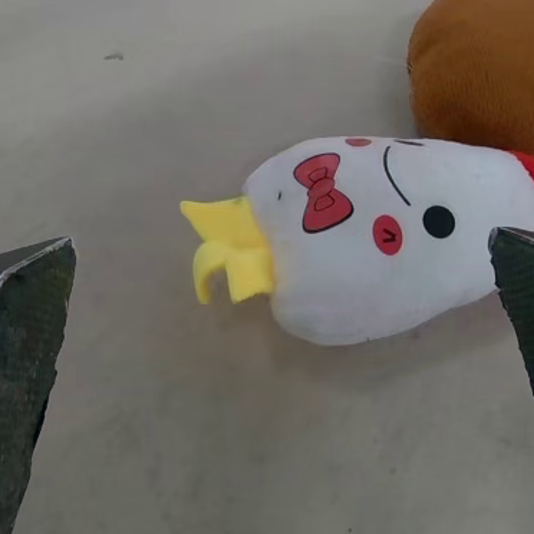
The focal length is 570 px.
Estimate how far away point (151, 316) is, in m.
0.167
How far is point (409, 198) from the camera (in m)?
0.149
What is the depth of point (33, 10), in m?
0.257
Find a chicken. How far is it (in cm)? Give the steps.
Position in the image: (395, 234)
Opposite edges: (368, 138), (443, 312)
Span in pixels = √((443 - 368)² + (312 - 138)²) = 189 px
Physical span ≈ 5.2 cm
Distance = focal length × physical span / span in pixels = 570 × 5.2 / 189 = 15.7 cm
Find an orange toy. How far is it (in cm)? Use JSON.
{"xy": [531, 76], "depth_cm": 18.4}
